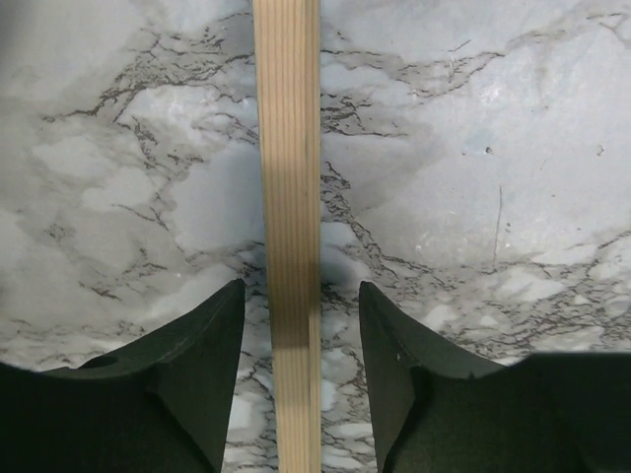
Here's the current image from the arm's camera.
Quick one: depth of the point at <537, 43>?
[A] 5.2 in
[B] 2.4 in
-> [A] 5.2 in
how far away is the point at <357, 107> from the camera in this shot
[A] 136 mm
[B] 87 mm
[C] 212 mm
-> [A] 136 mm
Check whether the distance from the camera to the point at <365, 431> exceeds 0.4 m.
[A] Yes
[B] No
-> [B] No
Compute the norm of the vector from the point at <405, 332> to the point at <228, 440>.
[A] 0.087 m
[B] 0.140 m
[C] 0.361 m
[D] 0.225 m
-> [B] 0.140 m
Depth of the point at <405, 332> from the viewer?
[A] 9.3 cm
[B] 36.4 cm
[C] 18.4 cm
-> [A] 9.3 cm
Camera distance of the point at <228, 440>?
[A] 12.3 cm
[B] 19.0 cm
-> [B] 19.0 cm
